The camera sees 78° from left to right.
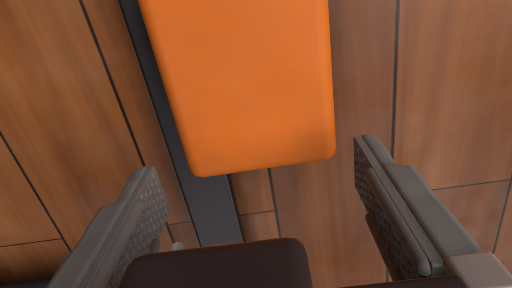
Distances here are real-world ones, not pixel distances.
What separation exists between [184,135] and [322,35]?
0.090 metres

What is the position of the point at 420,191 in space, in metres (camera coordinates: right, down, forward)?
(0.054, 0.016, 0.106)

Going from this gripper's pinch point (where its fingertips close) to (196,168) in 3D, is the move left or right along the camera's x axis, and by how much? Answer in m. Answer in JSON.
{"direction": "left", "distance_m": 0.035}

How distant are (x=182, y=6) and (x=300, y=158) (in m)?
0.101

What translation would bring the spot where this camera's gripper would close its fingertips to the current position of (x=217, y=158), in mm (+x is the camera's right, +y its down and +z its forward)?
(-22, -7, 28)

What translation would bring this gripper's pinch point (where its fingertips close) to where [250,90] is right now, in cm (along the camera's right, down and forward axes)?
(-0.3, -4.3, 0.9)

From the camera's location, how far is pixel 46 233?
0.295 m

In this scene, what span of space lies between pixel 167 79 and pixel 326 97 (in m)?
0.083

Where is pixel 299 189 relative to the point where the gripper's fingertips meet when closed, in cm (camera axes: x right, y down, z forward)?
(3.7, 2.3, 11.5)

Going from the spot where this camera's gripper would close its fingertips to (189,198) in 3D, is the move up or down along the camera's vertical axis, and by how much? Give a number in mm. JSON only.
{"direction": "down", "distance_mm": 28}

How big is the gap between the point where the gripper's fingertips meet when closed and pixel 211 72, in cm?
5.6

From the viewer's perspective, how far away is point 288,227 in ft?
0.959

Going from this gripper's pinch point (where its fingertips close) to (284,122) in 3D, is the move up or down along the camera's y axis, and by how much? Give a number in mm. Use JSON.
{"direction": "up", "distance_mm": 27}

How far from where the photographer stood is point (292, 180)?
268 mm

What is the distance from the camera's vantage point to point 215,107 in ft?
0.559

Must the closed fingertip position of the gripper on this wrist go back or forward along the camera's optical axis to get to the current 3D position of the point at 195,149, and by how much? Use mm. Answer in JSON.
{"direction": "forward", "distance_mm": 25}

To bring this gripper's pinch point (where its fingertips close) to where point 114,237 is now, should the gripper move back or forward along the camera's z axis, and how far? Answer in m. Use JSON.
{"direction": "back", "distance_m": 0.046}

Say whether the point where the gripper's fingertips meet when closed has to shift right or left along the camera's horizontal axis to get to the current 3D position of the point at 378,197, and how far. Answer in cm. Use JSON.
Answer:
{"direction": "right", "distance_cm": 4.2}

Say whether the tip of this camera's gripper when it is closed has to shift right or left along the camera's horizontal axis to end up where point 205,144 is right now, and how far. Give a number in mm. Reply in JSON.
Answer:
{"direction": "left", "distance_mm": 29}

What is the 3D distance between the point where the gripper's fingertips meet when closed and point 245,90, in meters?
0.044
